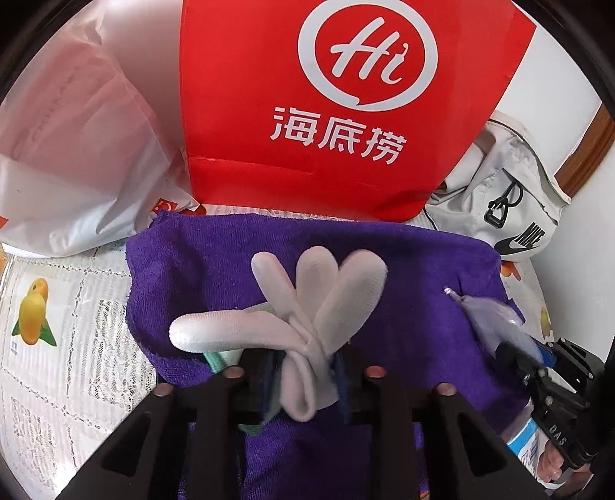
**Which object lies further away from the lens, the purple towel located at (404,269) or the white glove located at (308,331)?**
the purple towel

**For the log: distance between the white glove located at (308,331) and the purple towel located at (404,269)?**
152 mm

**Estimate the distance between the camera and point (392,255).**
204 mm

**Please determine how far apart point (392,255) and point (389,269) are.**
13 mm

**the depth at point (117,215)?**
133 mm

**If you measured from the camera, would point (500,335) or point (277,271) be closer?**
point (277,271)

**Given 63 mm, is point (131,182) nearer the camera than that?**
no

